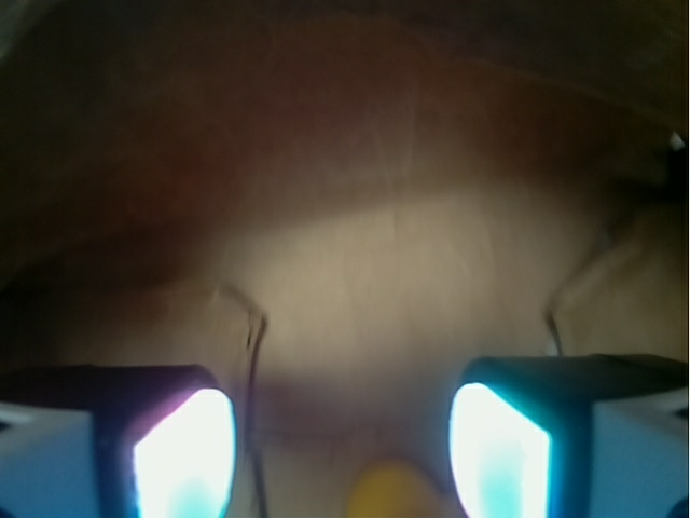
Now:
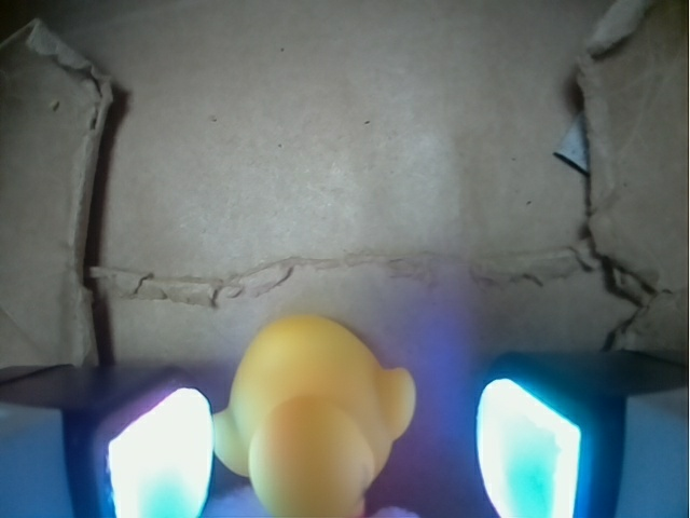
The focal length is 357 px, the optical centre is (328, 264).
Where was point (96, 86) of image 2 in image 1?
[245, 317]
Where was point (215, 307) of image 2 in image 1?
[331, 455]
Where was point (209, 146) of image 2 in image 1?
[321, 354]
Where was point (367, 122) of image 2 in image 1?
[417, 338]
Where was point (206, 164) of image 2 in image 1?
[320, 365]
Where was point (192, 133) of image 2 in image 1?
[309, 345]
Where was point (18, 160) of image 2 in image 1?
[190, 363]
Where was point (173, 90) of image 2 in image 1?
[295, 318]
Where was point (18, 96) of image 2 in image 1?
[185, 319]
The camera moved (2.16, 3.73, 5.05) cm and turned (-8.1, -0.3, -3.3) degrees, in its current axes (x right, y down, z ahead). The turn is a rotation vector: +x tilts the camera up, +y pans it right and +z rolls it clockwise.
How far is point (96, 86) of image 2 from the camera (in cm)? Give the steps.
In image 1: (245, 317)
Lens distortion: too large to triangulate
Depth by eye ≈ 7.2 cm
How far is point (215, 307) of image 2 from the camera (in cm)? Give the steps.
In image 1: (331, 455)
Lens distortion: small
Without the rotation = (331, 455) rotated by (8.1, 0.3, 3.3) degrees = (324, 394)
Disparity in x = 324 - 215 = 109 px
Pixels from centre = 324 - 328 = -4 px
Depth = (focal length · move right - pixels from centre · move ahead) / disparity = (357 · 2.16 - (-4) · 5.05) / 109 = (771.12 - (-20.2)) / 109 = 791.32 / 109 = 7.3 cm
